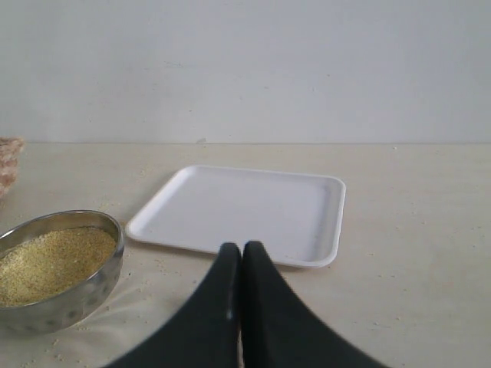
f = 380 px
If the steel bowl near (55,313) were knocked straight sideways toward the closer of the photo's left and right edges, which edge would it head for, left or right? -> left
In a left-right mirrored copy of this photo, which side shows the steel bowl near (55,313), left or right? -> right
